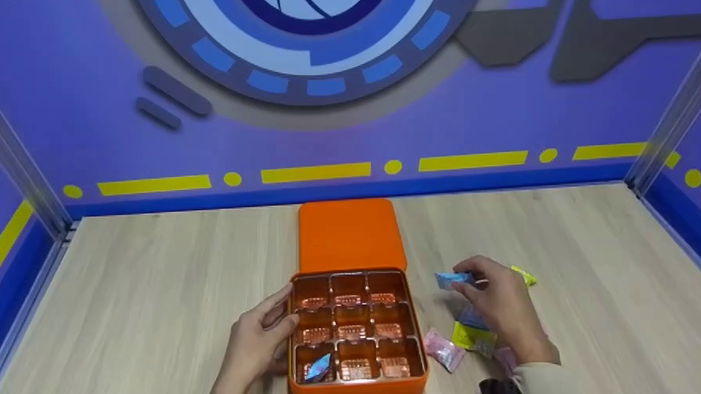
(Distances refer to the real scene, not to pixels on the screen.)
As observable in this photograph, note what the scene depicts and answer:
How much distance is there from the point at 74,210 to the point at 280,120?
0.466 meters

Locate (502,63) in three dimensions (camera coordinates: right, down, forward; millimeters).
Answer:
(253, -223, 722)

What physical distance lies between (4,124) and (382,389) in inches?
29.50

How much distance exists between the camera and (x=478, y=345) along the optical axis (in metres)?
0.612

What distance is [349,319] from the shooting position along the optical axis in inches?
25.27

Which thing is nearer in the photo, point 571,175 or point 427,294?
point 427,294

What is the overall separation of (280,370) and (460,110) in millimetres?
541

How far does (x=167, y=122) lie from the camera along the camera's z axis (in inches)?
28.02

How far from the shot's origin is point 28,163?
71.3 centimetres

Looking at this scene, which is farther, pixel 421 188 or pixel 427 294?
pixel 421 188

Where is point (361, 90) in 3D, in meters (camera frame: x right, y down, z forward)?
(0.018, -0.182, 0.723)

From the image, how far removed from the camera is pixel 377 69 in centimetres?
70.2

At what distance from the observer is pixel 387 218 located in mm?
797

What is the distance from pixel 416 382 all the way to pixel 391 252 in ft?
0.791

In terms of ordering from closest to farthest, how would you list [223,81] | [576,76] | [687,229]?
1. [223,81]
2. [576,76]
3. [687,229]

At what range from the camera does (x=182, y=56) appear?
0.641m

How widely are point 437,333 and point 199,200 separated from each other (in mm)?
514

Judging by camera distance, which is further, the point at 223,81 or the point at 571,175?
the point at 571,175

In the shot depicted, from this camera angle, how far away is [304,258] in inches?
28.63

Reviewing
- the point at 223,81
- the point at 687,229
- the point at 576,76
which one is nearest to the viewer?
the point at 223,81

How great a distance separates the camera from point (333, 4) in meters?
0.624

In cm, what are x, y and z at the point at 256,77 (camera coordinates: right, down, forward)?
(-15.5, -19.7, 68.1)

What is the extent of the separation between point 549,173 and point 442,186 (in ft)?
0.738
